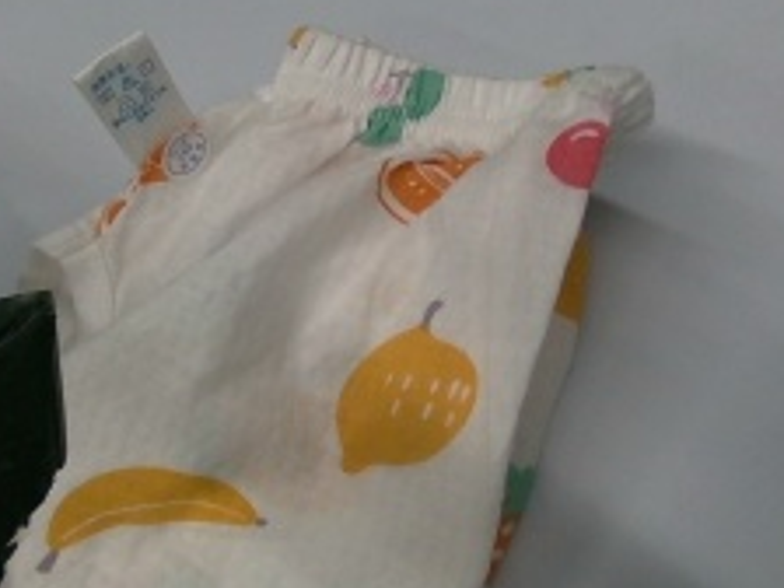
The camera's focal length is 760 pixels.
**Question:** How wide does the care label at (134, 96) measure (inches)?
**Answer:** 0.8

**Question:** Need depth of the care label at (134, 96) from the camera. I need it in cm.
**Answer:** 18.7

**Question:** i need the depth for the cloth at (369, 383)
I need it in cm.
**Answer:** 16.1

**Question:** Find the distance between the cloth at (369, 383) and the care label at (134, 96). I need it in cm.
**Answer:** 9.1

